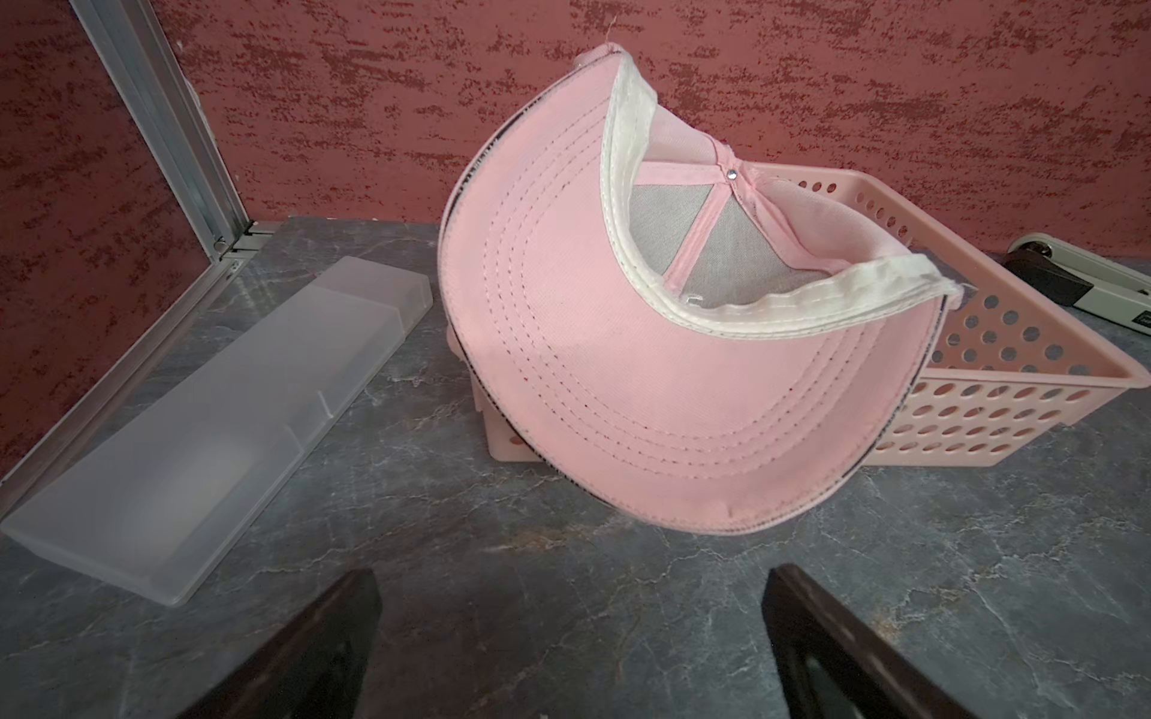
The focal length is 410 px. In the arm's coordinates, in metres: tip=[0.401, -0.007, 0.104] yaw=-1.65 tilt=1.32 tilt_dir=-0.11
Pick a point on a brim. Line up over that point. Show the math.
Brim: at (709, 430)
Going straight down, the gripper lands at: (548, 689)
Error right in the image ≈ 0.049 m
Error up in the image ≈ 0.052 m
Image right, in the arm's axes = (cos(yaw), sin(yaw)) = (cos(-1.65), sin(-1.65)) = (-0.079, -0.997)
Image up, in the arm's axes = (-sin(yaw), cos(yaw)) = (0.997, -0.079)
Move = error right × image right + error up × image up = 0.049 × (-0.079, -0.997) + 0.052 × (0.997, -0.079) = (0.048, -0.053) m
Target = tip + move = (0.401, -0.007) + (0.048, -0.053) = (0.449, -0.060) m
Distance to move = √(0.048² + (-0.053)²) = 0.072 m
Lined up to begin with (within 0.02 m)? 0.072 ≥ 0.02, so no
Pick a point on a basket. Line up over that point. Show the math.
Basket: at (1005, 405)
Going straight down, the gripper lands at: (548, 689)
Error right in the image ≈ 0.235 m
Error up in the image ≈ 0.106 m
Image right, in the arm's axes = (cos(yaw), sin(yaw)) = (cos(-1.65), sin(-1.65)) = (-0.079, -0.997)
Image up, in the arm's axes = (-sin(yaw), cos(yaw)) = (0.997, -0.079)
Move = error right × image right + error up × image up = 0.235 × (-0.079, -0.997) + 0.106 × (0.997, -0.079) = (0.087, -0.243) m
Target = tip + move = (0.401, -0.007) + (0.087, -0.243) = (0.488, -0.250) m
Distance to move = √(0.087² + (-0.243)²) = 0.258 m
Lined up to begin with (within 0.02 m)? 0.258 ≥ 0.02, so no
